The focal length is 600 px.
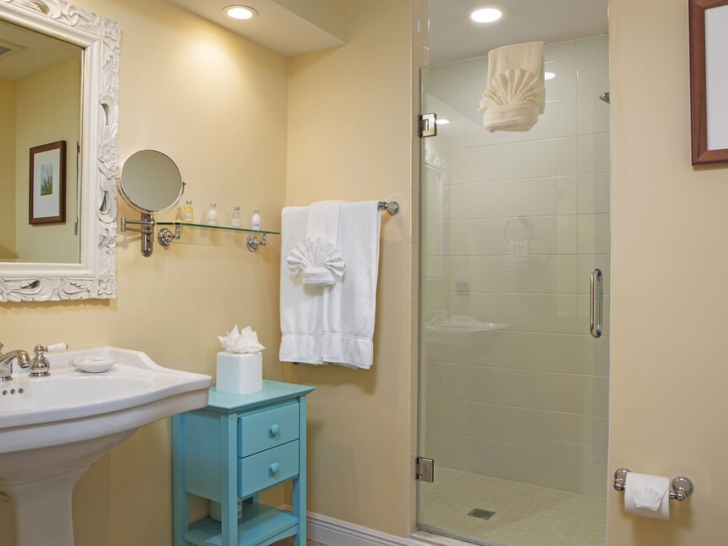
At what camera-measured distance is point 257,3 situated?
7.03ft

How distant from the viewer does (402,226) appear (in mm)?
2323

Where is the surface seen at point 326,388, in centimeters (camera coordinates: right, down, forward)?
(-16, 48, 250)

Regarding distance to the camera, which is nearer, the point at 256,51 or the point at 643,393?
the point at 643,393

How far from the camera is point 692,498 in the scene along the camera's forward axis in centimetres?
171

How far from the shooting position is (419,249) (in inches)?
92.6

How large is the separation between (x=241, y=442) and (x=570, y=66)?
1.66m

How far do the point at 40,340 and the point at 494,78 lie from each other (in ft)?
5.61

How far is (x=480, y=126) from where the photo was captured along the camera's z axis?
2.21m

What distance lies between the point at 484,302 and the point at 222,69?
1349 mm

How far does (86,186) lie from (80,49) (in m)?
0.42

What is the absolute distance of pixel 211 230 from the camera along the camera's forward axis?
2290 millimetres

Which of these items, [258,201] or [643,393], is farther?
[258,201]

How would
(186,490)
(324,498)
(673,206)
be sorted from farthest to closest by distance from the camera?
(324,498)
(186,490)
(673,206)

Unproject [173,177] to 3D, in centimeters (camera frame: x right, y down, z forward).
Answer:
(-65, -33, 206)

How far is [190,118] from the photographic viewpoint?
86.6 inches

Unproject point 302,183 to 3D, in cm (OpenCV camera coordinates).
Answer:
(-27, -39, 261)

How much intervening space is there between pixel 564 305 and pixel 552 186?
419 millimetres

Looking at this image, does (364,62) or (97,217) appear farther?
(364,62)

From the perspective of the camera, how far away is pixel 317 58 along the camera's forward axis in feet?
8.47

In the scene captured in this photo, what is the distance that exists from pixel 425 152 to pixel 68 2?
1.29m

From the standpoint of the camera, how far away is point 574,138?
2043mm

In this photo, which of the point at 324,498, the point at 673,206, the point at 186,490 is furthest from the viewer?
the point at 324,498
